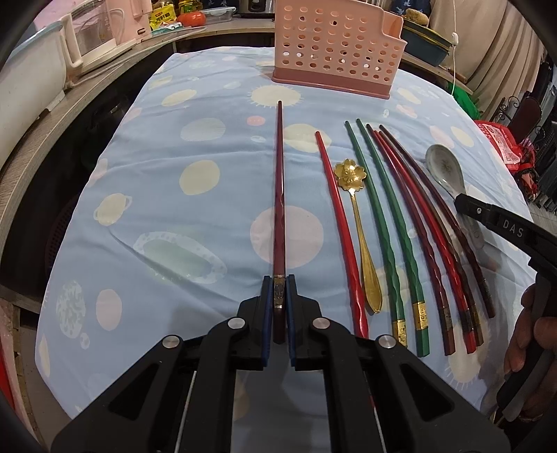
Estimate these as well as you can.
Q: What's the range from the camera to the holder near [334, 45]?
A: ~198 mm
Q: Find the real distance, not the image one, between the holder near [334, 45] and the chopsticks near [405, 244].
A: ~255 mm
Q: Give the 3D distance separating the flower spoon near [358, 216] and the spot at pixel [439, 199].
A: ~97 mm
